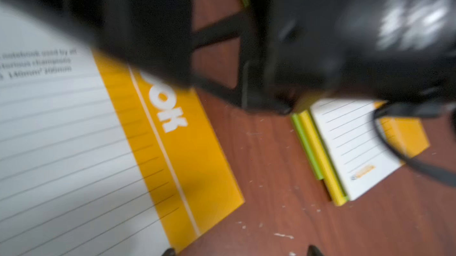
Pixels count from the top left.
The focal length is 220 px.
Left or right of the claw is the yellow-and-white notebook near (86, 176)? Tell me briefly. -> Left, I think.
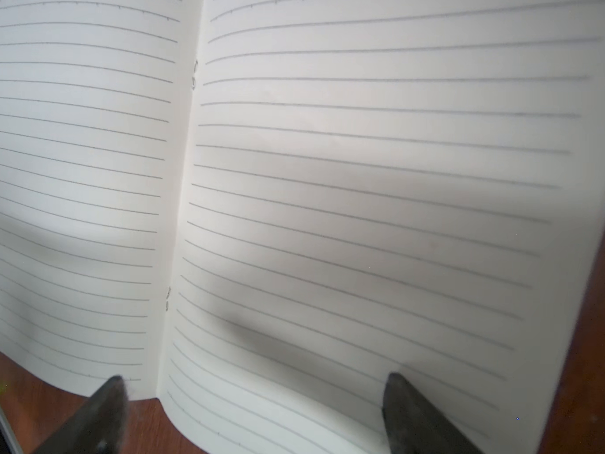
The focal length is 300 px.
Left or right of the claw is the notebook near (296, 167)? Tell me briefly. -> Right, I think.
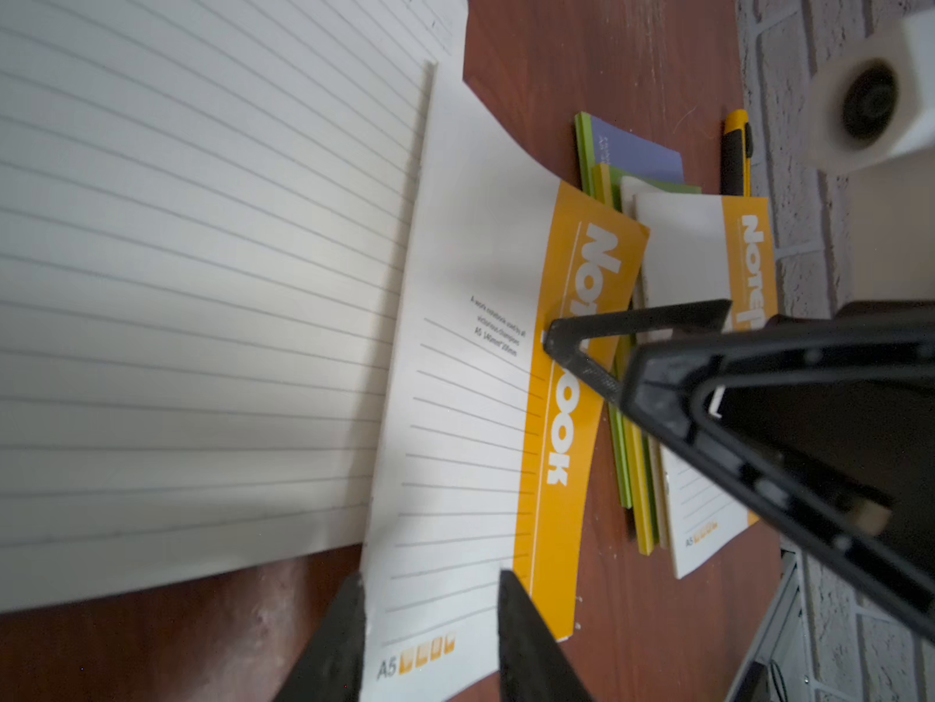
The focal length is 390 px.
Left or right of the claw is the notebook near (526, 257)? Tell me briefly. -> Right, I think.
